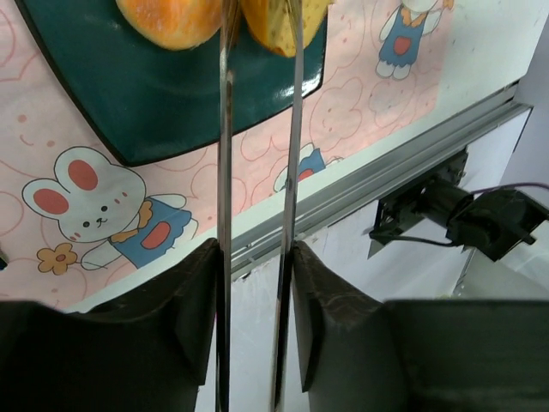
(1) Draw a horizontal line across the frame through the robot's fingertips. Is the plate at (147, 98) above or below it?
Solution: above
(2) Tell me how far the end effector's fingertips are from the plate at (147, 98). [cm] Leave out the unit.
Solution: 11.9
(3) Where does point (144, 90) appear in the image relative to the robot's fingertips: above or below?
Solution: above
